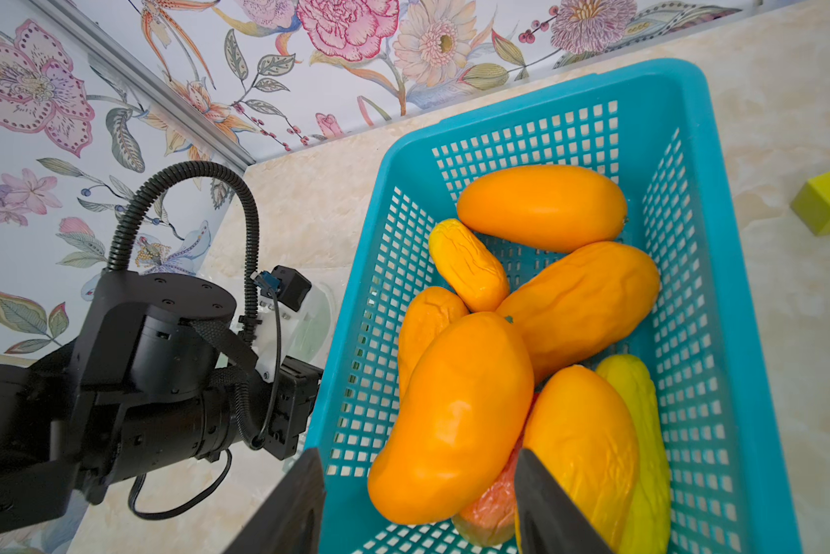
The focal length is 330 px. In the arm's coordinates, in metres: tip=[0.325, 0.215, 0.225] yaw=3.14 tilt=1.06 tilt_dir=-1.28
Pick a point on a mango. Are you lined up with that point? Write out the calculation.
Mango: at (452, 414)
Spot straight below the gripper: (553, 485)
Offset right in the image ≈ -0.033 m
Offset up in the image ≈ 0.033 m
Image right, in the arm's axes = (cos(yaw), sin(yaw)) = (cos(3.14), sin(3.14)) = (-1.000, 0.002)
Image up, in the arm's axes = (-sin(yaw), cos(yaw)) = (-0.002, -1.000)
Move = offset right × image right + offset up × image up = -0.033 × (-1.000, 0.002) + 0.033 × (-0.002, -1.000) = (0.033, -0.033) m
Target = tip + move = (0.325, 0.215) + (0.033, -0.033) = (0.358, 0.182) m
Distance to move = √(0.033² + (-0.033)²) = 0.047 m
Lined up (within 0.02 m)? 0.047 ≥ 0.02, so no
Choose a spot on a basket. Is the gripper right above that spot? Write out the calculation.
Basket: at (700, 316)
Spot straight below the gripper: (553, 485)
Offset right in the image ≈ 0.107 m
Offset up in the image ≈ 0.076 m
Image right, in the arm's axes = (cos(yaw), sin(yaw)) = (cos(3.14), sin(3.14)) = (-1.000, 0.002)
Image up, in the arm's axes = (-sin(yaw), cos(yaw)) = (-0.002, -1.000)
Move = offset right × image right + offset up × image up = 0.107 × (-1.000, 0.002) + 0.076 × (-0.002, -1.000) = (-0.107, -0.076) m
Target = tip + move = (0.325, 0.215) + (-0.107, -0.076) = (0.218, 0.139) m
Distance to move = √((-0.107)² + (-0.076)²) = 0.131 m
Lined up (within 0.02 m)? 0.131 ≥ 0.02, so no
